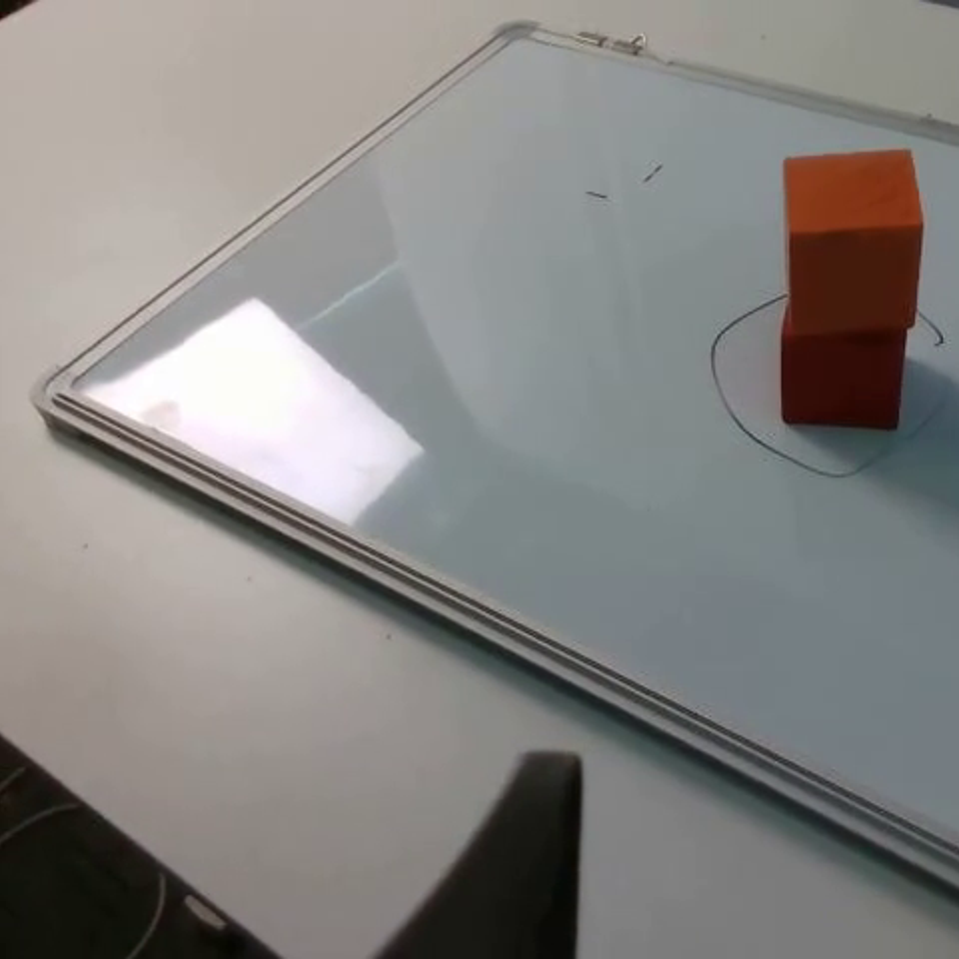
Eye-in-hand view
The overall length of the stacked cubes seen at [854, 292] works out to 0.112 meters.
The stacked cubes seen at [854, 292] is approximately 0.049 meters in width.
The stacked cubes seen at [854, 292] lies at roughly 0.470 meters from the camera.
